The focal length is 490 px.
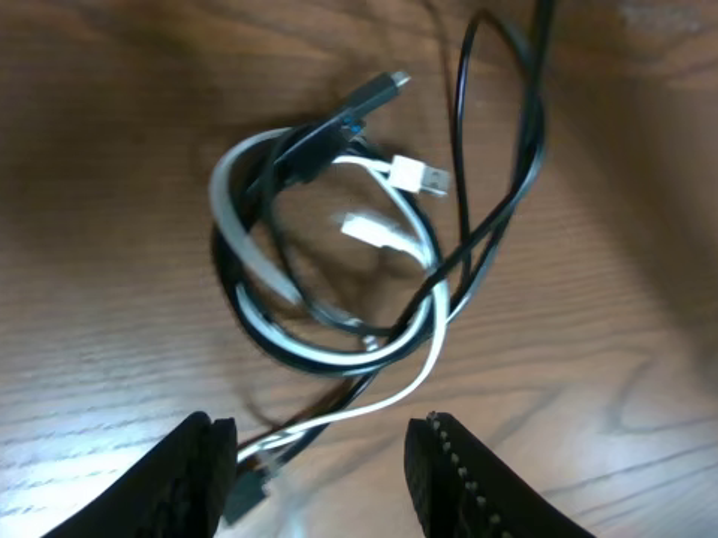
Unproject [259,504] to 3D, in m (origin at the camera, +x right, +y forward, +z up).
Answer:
(-0.043, 0.207, -0.102)

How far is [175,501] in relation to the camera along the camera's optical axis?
0.070 meters

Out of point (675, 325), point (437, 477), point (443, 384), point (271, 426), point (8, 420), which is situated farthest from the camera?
point (675, 325)

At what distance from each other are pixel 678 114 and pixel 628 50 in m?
0.064

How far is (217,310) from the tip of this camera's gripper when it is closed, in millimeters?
115

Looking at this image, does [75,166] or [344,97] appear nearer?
[75,166]

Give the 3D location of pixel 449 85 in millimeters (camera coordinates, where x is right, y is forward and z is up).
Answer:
(46, 254, 94)

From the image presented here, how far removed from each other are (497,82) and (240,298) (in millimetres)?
183

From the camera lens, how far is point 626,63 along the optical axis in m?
0.322

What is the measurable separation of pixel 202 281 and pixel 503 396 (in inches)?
6.96

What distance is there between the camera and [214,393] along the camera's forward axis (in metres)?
0.197

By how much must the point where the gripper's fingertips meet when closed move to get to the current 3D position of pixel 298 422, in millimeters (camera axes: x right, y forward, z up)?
(-19, 120, -35)

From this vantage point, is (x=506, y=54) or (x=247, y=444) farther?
(x=506, y=54)

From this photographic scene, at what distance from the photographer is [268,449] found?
0.682 feet

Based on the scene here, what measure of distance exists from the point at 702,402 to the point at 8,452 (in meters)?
0.427

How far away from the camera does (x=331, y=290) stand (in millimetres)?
222

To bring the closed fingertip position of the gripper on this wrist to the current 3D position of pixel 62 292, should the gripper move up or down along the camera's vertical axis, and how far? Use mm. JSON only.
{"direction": "up", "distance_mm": 25}

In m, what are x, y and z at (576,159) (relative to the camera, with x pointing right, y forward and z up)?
(0.130, 0.301, 0.066)

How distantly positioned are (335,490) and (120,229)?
150mm

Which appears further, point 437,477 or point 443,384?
point 443,384

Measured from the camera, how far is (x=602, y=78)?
1.022ft

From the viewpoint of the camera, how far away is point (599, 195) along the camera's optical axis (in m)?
0.312

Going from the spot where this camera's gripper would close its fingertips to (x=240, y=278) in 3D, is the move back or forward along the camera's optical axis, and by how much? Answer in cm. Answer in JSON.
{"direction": "forward", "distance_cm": 10.1}

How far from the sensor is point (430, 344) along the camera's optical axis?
0.249m

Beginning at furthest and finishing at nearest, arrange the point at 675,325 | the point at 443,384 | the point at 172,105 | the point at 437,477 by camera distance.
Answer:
the point at 675,325, the point at 443,384, the point at 172,105, the point at 437,477

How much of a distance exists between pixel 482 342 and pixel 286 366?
0.368 feet

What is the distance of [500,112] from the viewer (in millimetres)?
271
